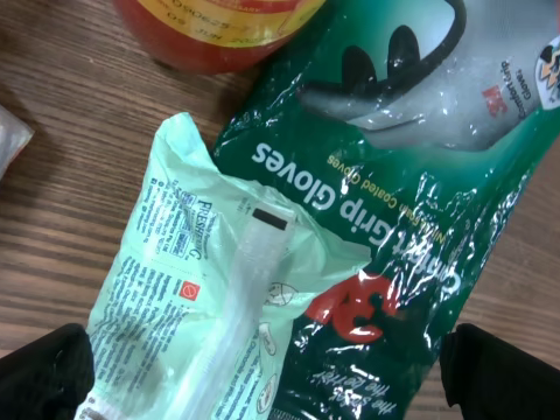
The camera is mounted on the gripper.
Which way would a fan aimed from the red bottle @ column 210, row 36 at the packet @ column 400, row 121 push the air, left or right as seen by the camera?
Options: right | left

right

If the arm must approach the red bottle @ column 210, row 36 from the side without crossing over the packet @ column 400, row 121 in the image, should it come from the right or left?
Options: left | right

left

Sorting items by how far they are from the camera, farthest first, does the red bottle @ column 210, row 36 come after the packet @ column 400, row 121?
Options: no | yes

yes

